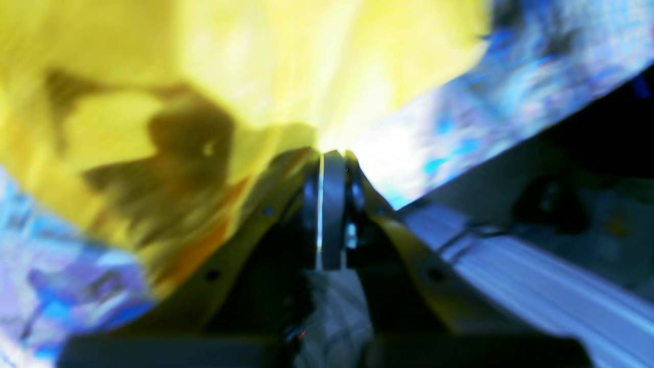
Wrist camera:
**Question:** If I'm looking through this camera, how far away is point (271, 95)? I need it in cm.
**Answer:** 13.7 cm

**Question:** How far is point (75, 199) from me, looking through this camera? I need it in cm.
**Answer:** 11.5 cm

**Question:** Which is the more distant of point (22, 71) and point (206, 222)?
**Answer:** point (206, 222)

**Question:** Give me the depth of point (14, 179). I need it in cm.
**Answer:** 10.4 cm

